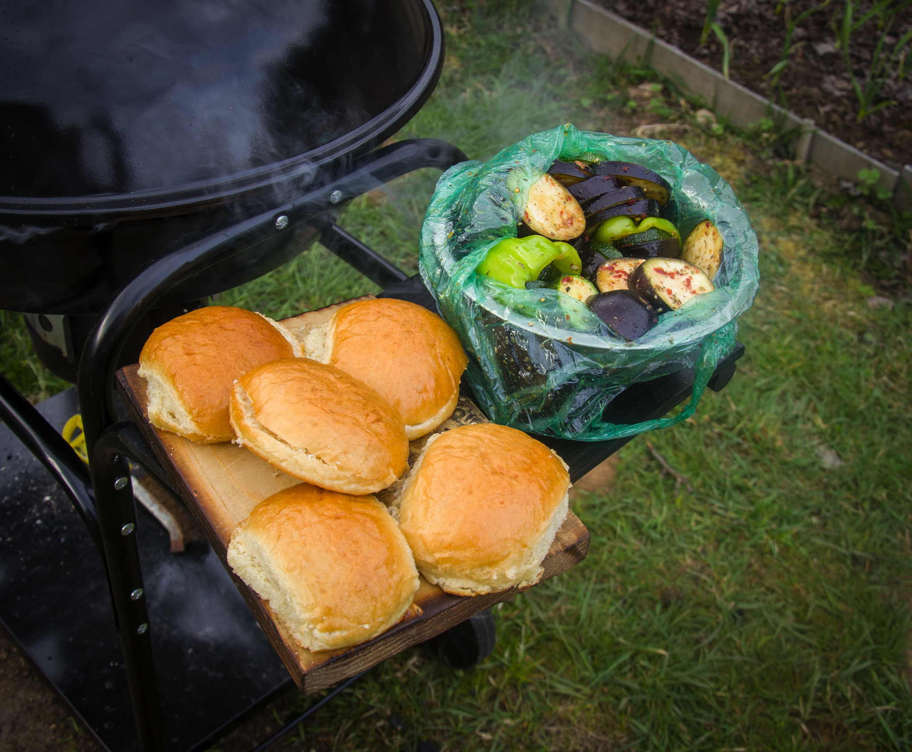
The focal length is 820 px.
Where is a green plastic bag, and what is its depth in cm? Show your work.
Position in the image: (561, 329)
Edges: (424, 280), (752, 299)
Size in the image = √((752 − 424)² + (299 − 280)²) = 329 px
Actual size ≈ 25.2 cm
Distance from the camera = focal length × actual size / size in the image = 820 × 25.2 / 329 = 62.8 cm
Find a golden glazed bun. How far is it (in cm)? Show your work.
Position in the image: (325, 565)
Edges: (241, 523), (407, 607)
Size in the image = √((407 − 241)² + (607 − 523)²) = 186 px
Actual size ≈ 11.1 cm
Distance from the camera = focal length × actual size / size in the image = 820 × 11.1 / 186 = 48.9 cm
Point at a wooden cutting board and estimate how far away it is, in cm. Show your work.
Position in the image: (255, 478)
Edges: (117, 383), (467, 617)
Size in the image = √((467 − 117)² + (617 − 383)²) = 421 px
Actual size ≈ 27.8 cm
Distance from the camera = focal length × actual size / size in the image = 820 × 27.8 / 421 = 54.1 cm
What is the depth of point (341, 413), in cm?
51.7
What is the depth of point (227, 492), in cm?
54.7
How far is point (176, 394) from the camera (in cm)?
54.0
